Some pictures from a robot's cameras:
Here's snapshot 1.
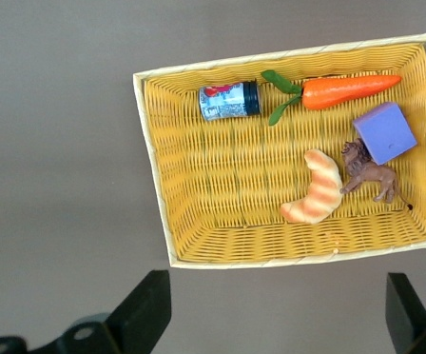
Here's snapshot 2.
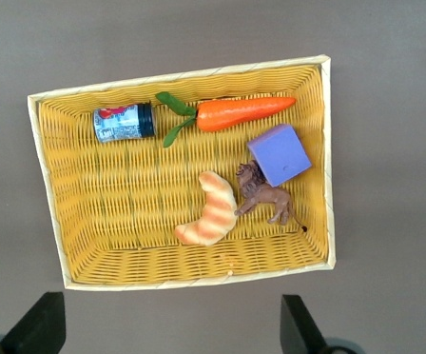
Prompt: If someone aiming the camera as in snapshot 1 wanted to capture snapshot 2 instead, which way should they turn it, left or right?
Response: right

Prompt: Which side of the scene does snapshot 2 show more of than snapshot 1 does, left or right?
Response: right

